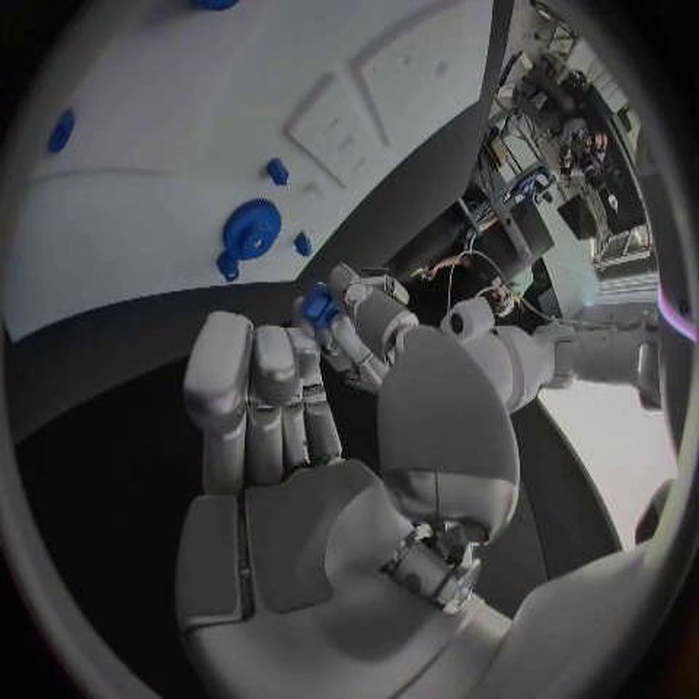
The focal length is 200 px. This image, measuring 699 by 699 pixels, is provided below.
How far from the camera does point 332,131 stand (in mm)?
125

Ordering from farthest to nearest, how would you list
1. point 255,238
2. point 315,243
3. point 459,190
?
point 459,190
point 315,243
point 255,238

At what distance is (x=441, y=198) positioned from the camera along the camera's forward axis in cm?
43.6

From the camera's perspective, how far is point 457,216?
3.730 feet

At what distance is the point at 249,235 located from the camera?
155 millimetres

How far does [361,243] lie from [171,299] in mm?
363

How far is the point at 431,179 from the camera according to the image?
12.33 inches

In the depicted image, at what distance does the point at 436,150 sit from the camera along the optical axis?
0.230 m

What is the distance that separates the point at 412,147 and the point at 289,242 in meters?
0.196

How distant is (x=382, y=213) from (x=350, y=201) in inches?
4.64

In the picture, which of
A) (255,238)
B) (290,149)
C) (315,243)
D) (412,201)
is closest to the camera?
(290,149)

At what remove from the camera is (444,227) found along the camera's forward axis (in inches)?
46.82

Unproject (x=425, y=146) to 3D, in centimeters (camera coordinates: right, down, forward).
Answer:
(11.9, -23.4, 21.2)

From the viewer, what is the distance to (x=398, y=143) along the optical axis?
0.180m

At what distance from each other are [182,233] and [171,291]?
0.234 ft

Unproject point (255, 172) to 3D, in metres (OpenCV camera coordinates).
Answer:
(-0.070, -0.113, 0.125)

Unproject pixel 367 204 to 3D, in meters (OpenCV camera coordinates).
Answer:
(0.039, -0.182, 0.278)

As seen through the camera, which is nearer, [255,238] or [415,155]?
[255,238]

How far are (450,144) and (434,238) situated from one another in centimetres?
118.0

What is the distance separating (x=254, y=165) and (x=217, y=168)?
2.9 centimetres

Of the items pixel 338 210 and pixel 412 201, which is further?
pixel 412 201

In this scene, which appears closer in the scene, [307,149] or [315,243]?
[307,149]

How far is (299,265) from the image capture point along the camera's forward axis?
31.2cm
